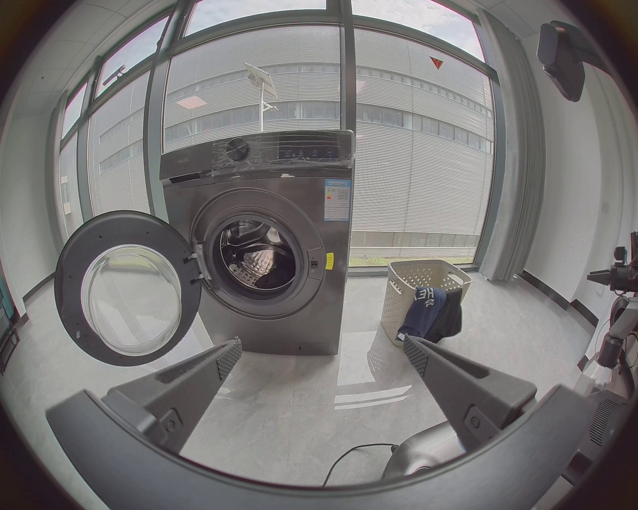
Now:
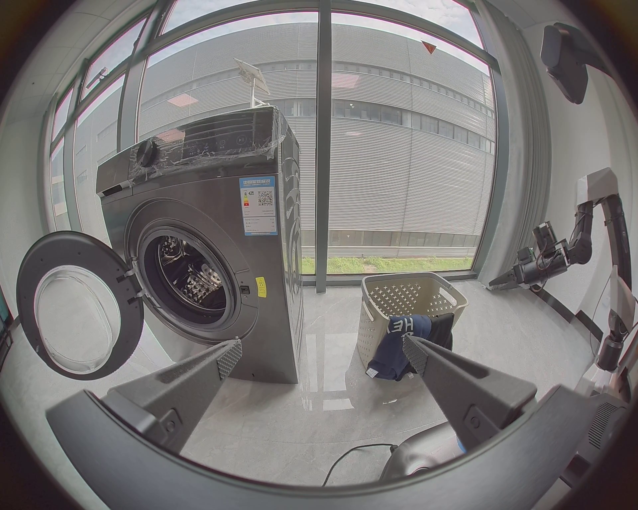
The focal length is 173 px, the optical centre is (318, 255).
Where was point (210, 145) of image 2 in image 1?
[304, 152]
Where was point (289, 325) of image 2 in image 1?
[344, 294]
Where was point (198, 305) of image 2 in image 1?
[253, 286]
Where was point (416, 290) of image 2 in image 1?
[429, 274]
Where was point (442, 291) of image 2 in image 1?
[451, 275]
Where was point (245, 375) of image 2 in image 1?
[289, 350]
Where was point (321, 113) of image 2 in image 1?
[347, 124]
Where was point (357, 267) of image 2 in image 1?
[372, 260]
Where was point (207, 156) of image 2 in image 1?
[302, 160]
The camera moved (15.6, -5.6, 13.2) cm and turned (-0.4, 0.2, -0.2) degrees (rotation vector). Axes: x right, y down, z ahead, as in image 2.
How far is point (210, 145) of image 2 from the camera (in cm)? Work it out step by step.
Match in image 1: (304, 152)
Lens distortion: too large to triangulate
Estimated depth ≈ 24.4 cm
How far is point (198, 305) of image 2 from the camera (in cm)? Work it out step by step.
Match in image 1: (253, 286)
Lens distortion: too large to triangulate
Estimated depth ≈ 50.7 cm
